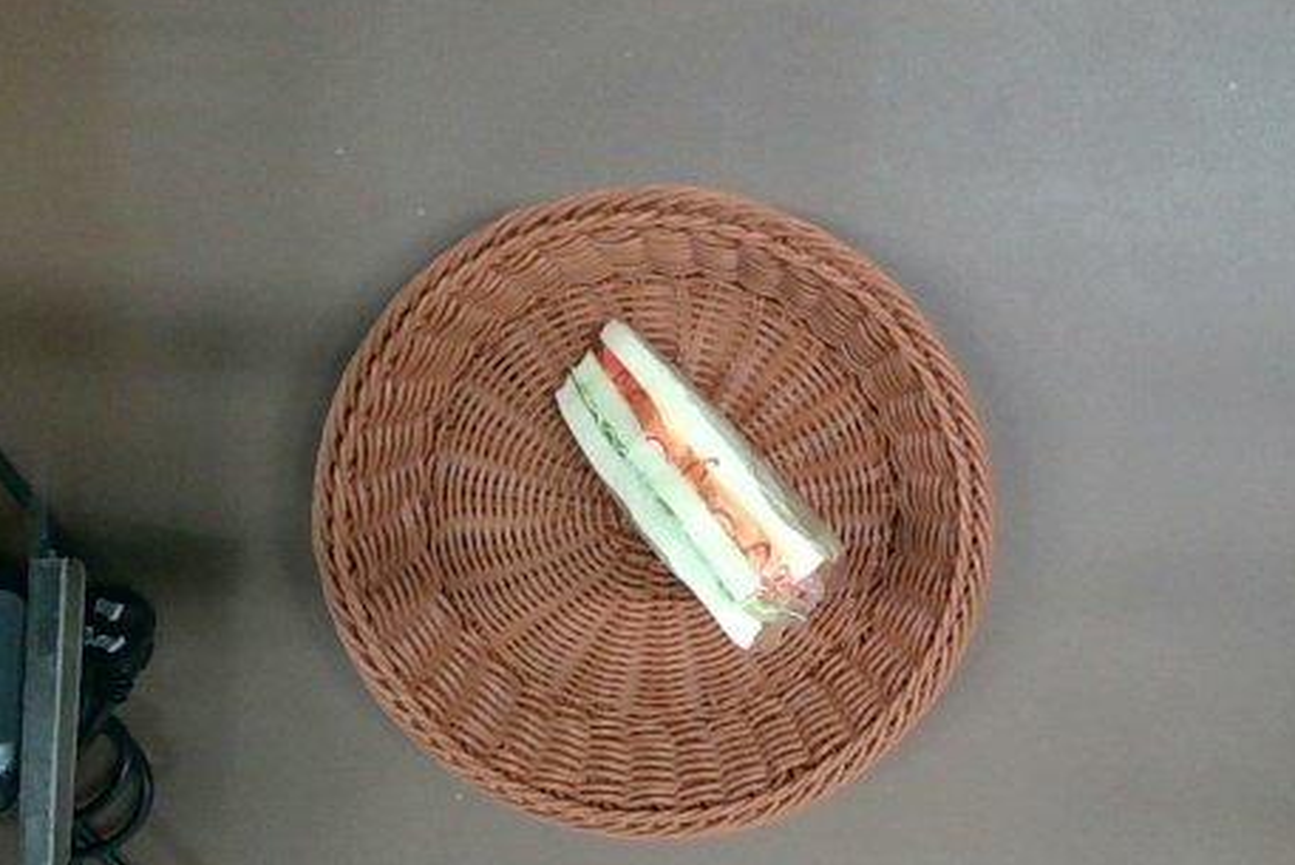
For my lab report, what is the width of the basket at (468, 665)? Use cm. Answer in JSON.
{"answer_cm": 29.0}
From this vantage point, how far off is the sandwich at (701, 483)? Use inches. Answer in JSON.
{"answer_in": 16.7}
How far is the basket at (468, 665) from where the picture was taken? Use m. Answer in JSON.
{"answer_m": 0.522}
